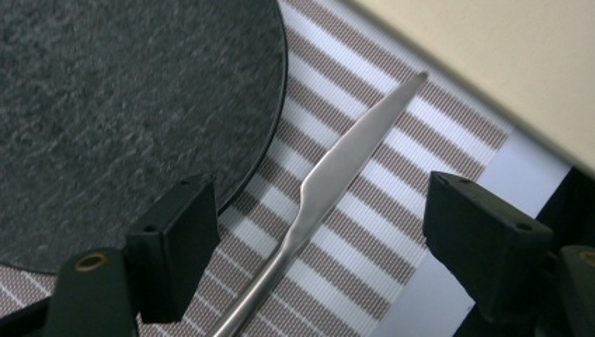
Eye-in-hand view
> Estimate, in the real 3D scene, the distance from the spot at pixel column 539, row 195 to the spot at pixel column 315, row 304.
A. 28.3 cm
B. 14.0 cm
B
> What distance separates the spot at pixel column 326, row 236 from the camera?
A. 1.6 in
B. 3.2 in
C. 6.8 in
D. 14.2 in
C
